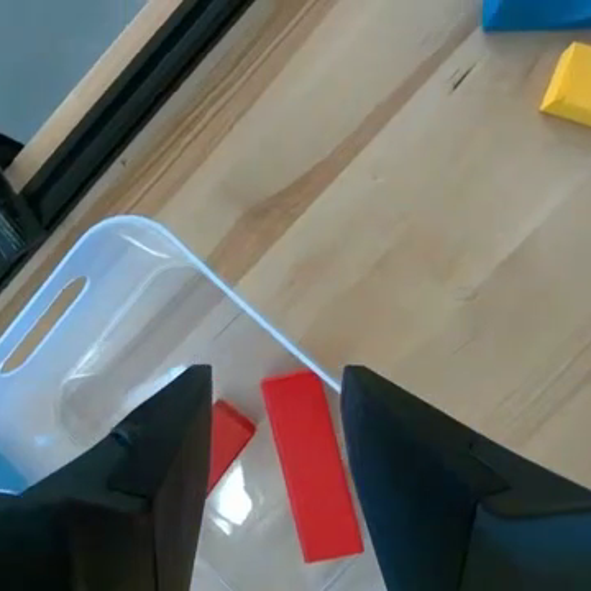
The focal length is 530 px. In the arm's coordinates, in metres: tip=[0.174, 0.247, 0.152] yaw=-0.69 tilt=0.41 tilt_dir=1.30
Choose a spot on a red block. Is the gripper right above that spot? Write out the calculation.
Red block: at (293, 393)
Spot straight below the gripper: (315, 346)
Gap right in the picture ~ -0.010 m
Gap up in the picture ~ -0.022 m
Picture right, in the arm's axes = (cos(yaw), sin(yaw)) = (cos(-0.69), sin(-0.69)) = (0.771, -0.637)
Picture up, in the arm's axes = (-sin(yaw), cos(yaw)) = (0.637, 0.771)
Move = gap right * picture right + gap up * picture up = -0.010 * (0.771, -0.637) + (-0.022) * (0.637, 0.771) = (-0.022, -0.011) m
Goal = tip + move = (0.174, 0.247) + (-0.022, -0.011) = (0.152, 0.236) m
Distance to move = sqrt((-0.022)**2 + (-0.011)**2) = 0.025 m
Lined up (within 0.02 m)? 0.025 >= 0.02, so no
